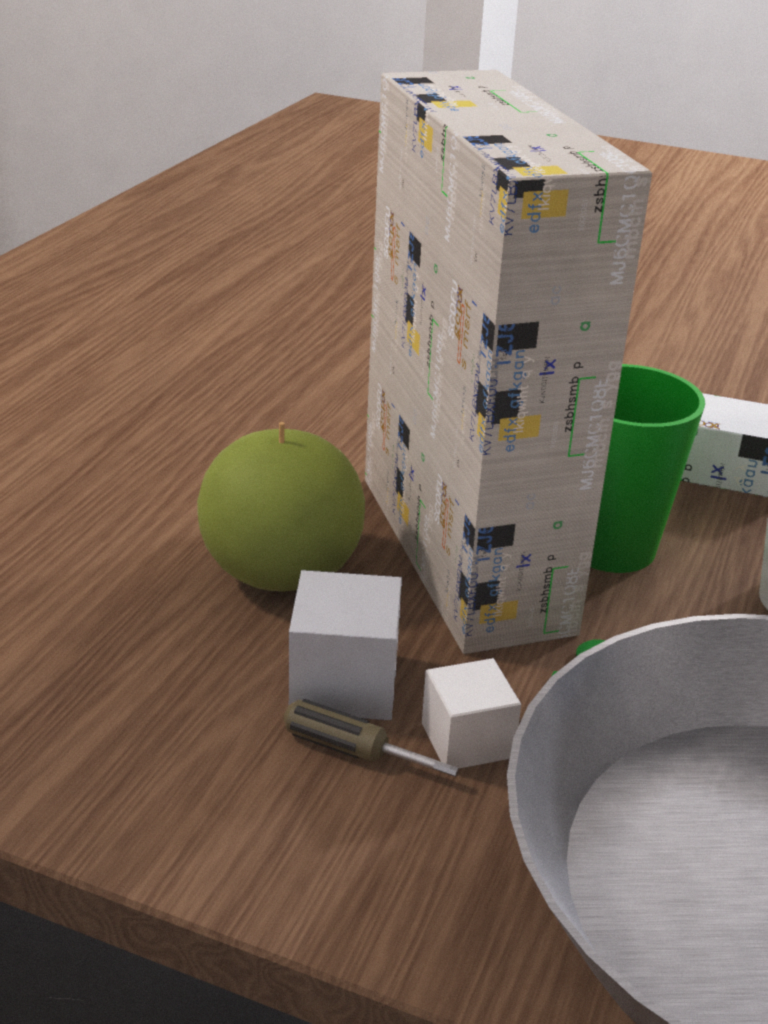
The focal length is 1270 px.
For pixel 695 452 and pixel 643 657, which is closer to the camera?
pixel 643 657

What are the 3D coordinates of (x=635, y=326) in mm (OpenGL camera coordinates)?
(186, 137, -940)

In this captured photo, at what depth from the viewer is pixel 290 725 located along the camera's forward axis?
54.1cm

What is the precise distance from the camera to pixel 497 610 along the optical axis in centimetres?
59.3

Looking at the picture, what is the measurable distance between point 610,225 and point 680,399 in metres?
0.173

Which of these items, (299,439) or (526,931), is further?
(299,439)

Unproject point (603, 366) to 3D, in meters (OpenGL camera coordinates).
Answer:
(0.093, 0.062, -0.538)

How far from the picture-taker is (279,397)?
818mm

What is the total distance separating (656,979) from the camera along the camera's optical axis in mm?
446

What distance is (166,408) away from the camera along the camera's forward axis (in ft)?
2.622

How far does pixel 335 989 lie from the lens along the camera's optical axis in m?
0.447

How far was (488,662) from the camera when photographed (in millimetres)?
549

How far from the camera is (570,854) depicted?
0.494 metres

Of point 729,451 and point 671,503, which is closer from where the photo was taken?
point 671,503

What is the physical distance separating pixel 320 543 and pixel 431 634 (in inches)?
2.78

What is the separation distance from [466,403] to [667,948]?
0.236 metres

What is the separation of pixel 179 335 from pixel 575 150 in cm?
43.8
